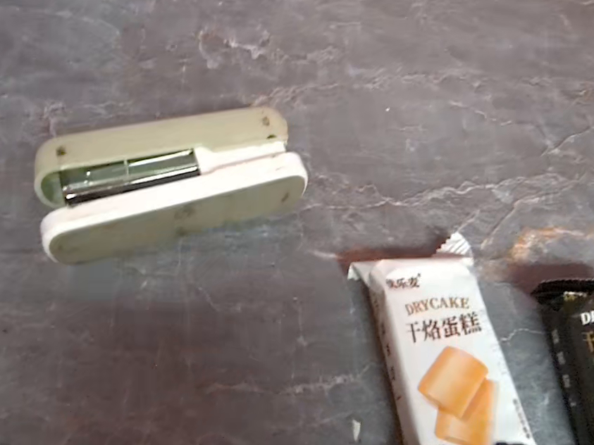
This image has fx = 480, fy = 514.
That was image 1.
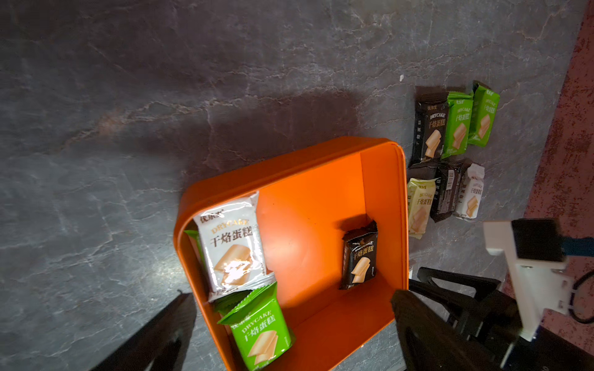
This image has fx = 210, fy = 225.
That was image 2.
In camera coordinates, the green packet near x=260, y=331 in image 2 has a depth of 0.183 m.
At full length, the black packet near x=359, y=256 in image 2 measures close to 0.065 m.
